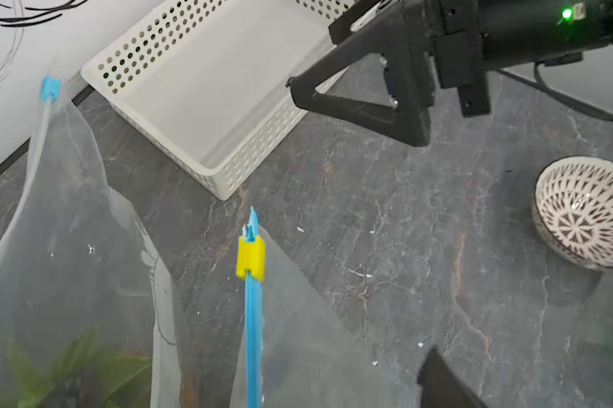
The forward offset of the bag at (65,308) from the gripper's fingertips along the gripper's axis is 11.2 centimeters.
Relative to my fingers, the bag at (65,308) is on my left.
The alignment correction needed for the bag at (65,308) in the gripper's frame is 10.8 centimeters to the left and 9.6 centimeters down.
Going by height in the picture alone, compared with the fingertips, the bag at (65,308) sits higher.
